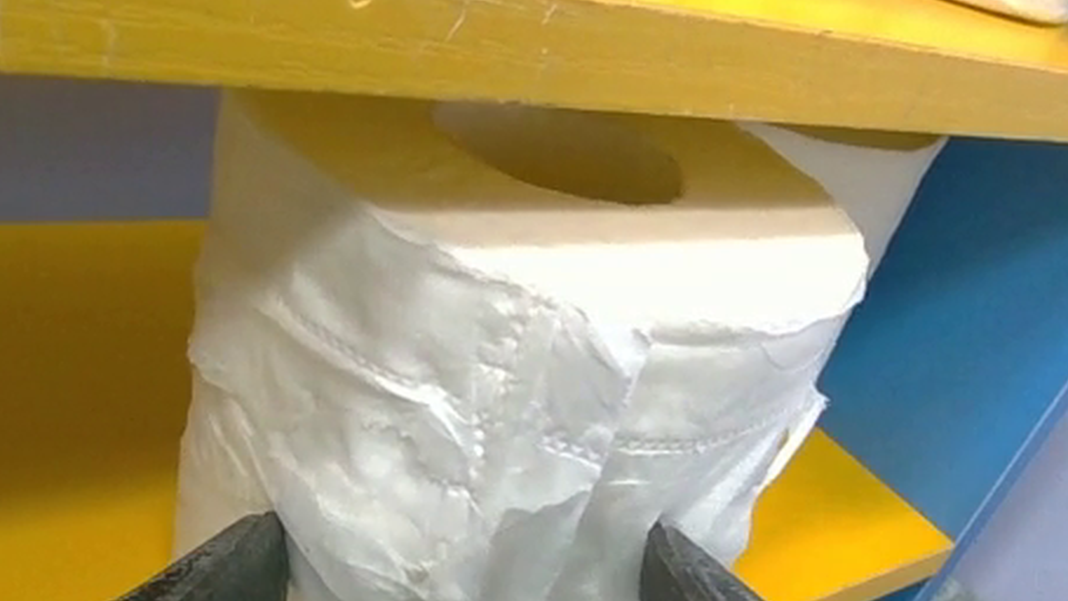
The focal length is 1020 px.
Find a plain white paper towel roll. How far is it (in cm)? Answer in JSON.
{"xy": [529, 294], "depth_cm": 11.4}
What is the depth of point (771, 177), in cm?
16.5
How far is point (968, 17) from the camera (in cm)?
17.9
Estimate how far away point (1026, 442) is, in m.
0.27
